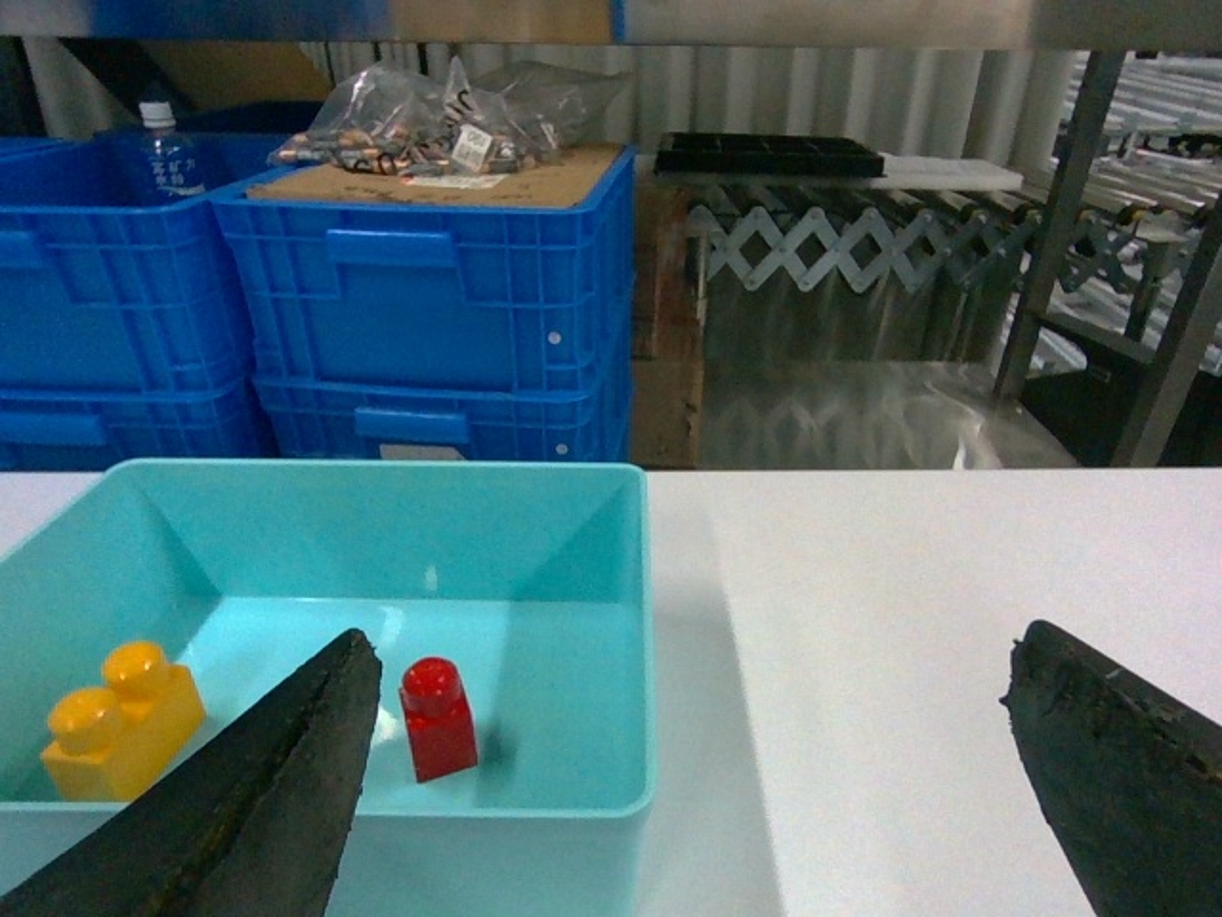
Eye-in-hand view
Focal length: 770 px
> How wide must the gripper open to fit around the red block near (x=438, y=719)? [mm] No need to be exact.
about 31 mm
> Which one is more in the foreground, the expanding metal conveyor near (x=862, y=241) or the red block near (x=438, y=719)?
the red block
> how far is it the expanding metal conveyor near (x=862, y=241) to the red block near (x=438, y=719)
[mm] No need to be exact.
about 1404 mm
